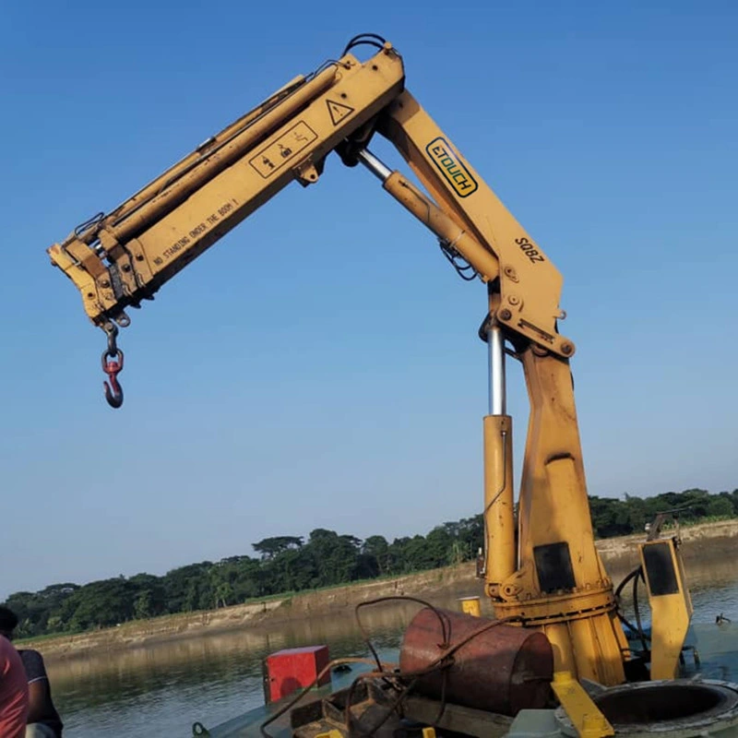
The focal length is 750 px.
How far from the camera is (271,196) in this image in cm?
664

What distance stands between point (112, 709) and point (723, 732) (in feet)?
76.2

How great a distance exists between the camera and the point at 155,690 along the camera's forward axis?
25.2 meters

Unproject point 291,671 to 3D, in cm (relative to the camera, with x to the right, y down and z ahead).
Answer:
(-81, 316, 786)

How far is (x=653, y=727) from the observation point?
135 inches

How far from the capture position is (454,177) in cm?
695

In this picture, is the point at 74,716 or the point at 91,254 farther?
the point at 74,716

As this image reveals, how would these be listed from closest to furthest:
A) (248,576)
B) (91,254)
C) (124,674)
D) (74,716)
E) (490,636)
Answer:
(490,636) < (91,254) < (74,716) < (124,674) < (248,576)

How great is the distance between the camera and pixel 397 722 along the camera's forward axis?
209 inches

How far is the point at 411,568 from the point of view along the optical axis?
59219mm

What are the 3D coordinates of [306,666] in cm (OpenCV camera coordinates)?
(-65, 308, 779)

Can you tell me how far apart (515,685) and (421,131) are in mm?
4792

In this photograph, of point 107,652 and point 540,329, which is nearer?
point 540,329

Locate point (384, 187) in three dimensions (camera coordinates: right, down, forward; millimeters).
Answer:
(142, -1693, 7020)

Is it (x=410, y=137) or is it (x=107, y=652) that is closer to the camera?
(x=410, y=137)

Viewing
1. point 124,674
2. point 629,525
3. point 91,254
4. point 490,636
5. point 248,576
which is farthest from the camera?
point 248,576

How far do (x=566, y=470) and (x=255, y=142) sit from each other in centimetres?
389

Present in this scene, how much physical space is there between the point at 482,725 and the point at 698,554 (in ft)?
129

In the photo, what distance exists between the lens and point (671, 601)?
5742 millimetres

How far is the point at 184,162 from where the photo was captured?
6.36 meters

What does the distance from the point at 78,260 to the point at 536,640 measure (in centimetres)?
447

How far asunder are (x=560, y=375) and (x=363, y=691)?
313 centimetres

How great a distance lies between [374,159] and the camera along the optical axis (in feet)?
23.3
